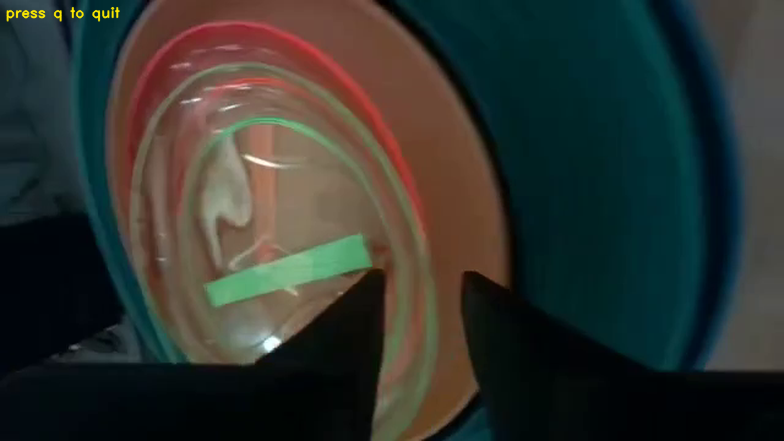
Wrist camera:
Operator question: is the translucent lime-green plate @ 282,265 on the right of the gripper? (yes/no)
no
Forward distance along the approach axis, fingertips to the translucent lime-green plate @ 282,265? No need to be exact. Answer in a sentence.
Projected onto the approach axis, the distance from the fingertips to the translucent lime-green plate @ 282,265 comes to 5 cm.
